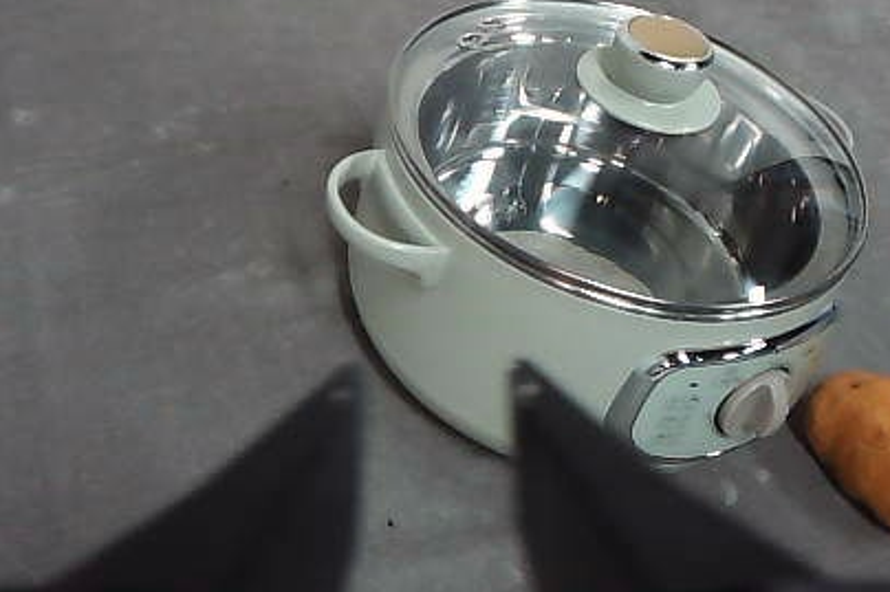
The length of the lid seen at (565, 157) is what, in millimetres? 235 millimetres.
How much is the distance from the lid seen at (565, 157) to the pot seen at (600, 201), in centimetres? 3.5 centimetres.
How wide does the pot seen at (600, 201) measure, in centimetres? 22.5 centimetres.
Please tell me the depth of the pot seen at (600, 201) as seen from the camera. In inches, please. 22.9 inches.
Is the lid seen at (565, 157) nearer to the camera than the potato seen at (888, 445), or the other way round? The potato.
